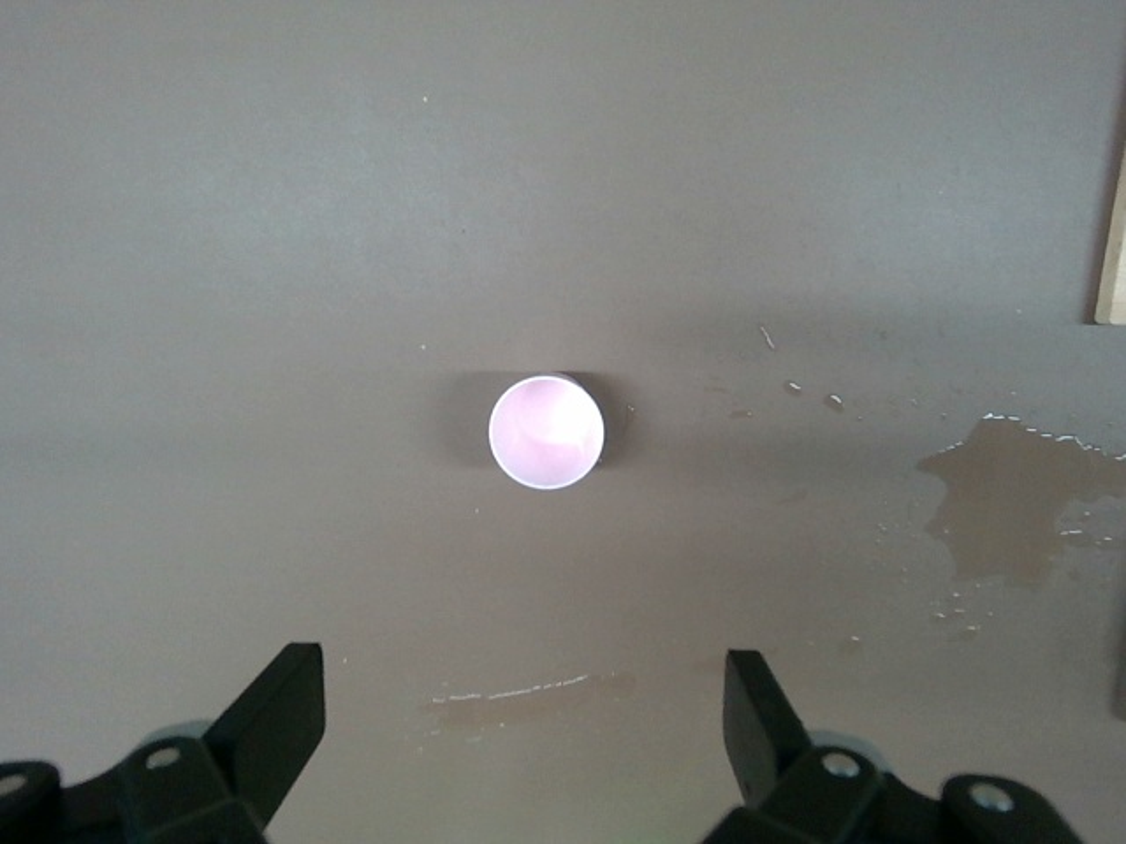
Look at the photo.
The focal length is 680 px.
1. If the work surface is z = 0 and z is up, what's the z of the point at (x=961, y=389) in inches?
around 0.0 inches
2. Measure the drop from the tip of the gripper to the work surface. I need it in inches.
around 14.8 inches
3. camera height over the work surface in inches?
around 20.5 inches
